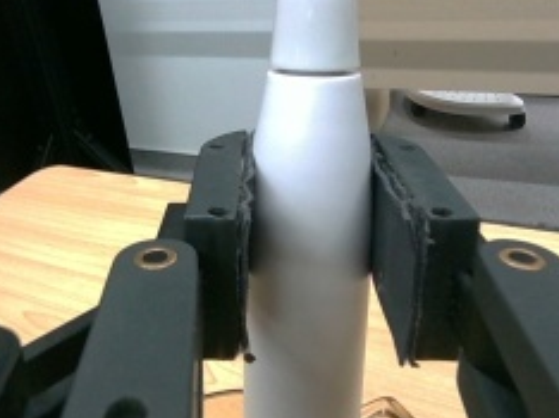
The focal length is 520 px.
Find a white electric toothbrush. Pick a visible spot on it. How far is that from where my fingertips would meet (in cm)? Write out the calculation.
Where the fingertips would meet: at (302, 173), depth ≈ 11.2 cm
White electric toothbrush: at (309, 142), depth ≈ 9.1 cm
Ahead = object depth - fingertip depth = 9.1 - 11.2 = -2.1 cm
Right of the fingertips ≈ -0.1 cm
Down from the fingertips ≈ -0.7 cm
Straight-line distance = √(ahead² + right² + down²) = √((-2.1)² + (-0.1)² + (-0.7)²) = 2.2 cm
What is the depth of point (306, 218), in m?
0.092
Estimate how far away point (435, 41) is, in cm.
122.2
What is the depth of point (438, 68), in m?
1.251
